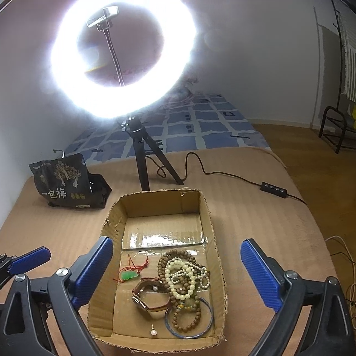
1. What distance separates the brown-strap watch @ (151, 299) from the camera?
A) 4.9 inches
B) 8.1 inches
B
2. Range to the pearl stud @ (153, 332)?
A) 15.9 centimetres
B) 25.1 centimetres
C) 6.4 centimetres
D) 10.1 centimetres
A
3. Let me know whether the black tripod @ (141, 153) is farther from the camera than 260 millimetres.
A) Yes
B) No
A
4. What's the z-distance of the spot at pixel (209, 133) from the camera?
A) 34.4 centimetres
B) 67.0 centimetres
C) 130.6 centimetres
B
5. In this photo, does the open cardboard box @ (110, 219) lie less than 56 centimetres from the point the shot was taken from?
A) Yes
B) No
A
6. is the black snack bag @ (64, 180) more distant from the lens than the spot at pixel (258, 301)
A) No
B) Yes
B
